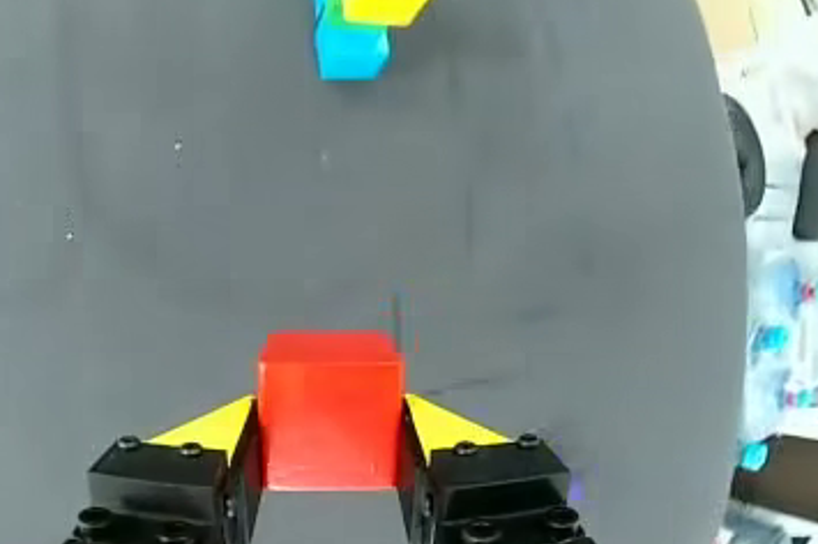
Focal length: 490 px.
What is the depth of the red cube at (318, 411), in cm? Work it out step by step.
Actual size ≈ 3.0 cm
Edge pixels: (256, 411), (402, 411)
Size in pixels = 402 - 256 = 146 px
Depth = focal length · actual size / size in pixels = 490 · 3.0 / 146 = 10.1 cm
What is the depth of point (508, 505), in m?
0.07
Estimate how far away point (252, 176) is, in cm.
24.3
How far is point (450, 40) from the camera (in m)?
0.28
